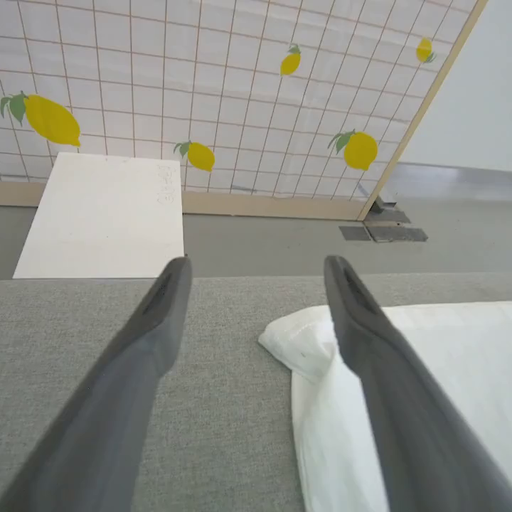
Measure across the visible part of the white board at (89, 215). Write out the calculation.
Real span ≈ 22.2 cm
Edges: (35, 215), (182, 215)
Span in the image = 182 − 35 = 147 px
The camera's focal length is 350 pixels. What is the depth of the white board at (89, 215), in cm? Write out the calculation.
Depth = focal length × real span / span in the image = 350 × 22.2 / 147 = 52.9 cm
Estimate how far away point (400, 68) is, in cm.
61.6
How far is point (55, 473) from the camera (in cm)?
5.3
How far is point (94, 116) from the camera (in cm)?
59.8
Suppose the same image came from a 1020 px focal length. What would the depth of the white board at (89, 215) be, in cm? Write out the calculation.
Depth = focal length × real span / span in the image = 1020 × 22.2 / 147 = 154.0 cm
